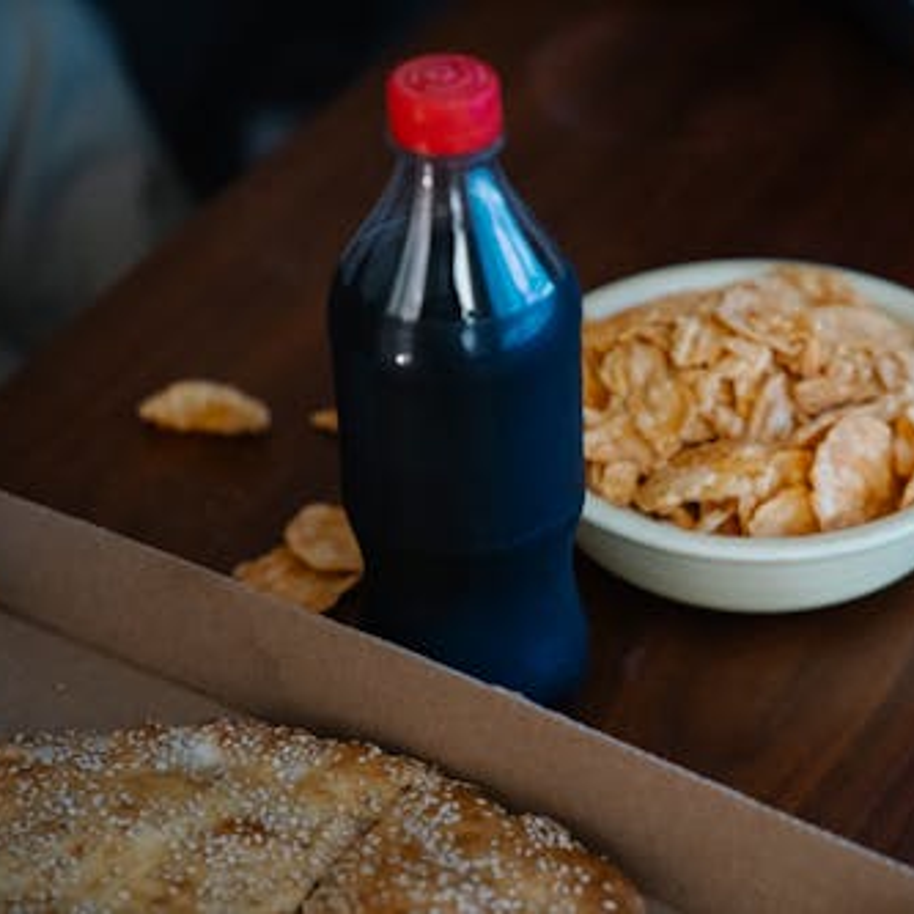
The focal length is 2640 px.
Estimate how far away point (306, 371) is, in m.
0.87
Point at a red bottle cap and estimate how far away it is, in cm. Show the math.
Location: (446, 105)
Opposite edges: (388, 97), (500, 113)
Apparent span = √((500 - 388)² + (113 - 97)²) = 113 px
Physical span ≈ 2.8 cm
Depth = focal length · physical span / apparent span = 2640 · 2.8 / 113 = 65.4 cm
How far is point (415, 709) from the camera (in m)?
0.68
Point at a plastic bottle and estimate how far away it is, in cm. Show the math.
Location: (462, 396)
Opposite edges: (429, 56), (495, 682)
Apparent span = √((495 - 429)² + (682 - 56)²) = 629 px
Physical span ≈ 16.2 cm
Depth = focal length · physical span / apparent span = 2640 · 16.2 / 629 = 68.0 cm
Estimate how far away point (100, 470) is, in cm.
82.5
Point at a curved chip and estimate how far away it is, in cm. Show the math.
Location: (204, 410)
Opposite edges: (141, 404), (267, 415)
Apparent span = √((267 - 141)² + (415 - 404)²) = 126 px
Physical span ≈ 4.0 cm
Depth = focal length · physical span / apparent span = 2640 · 4.0 / 126 = 83.8 cm
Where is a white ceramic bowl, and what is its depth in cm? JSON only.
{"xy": [800, 553], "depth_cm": 73.2}
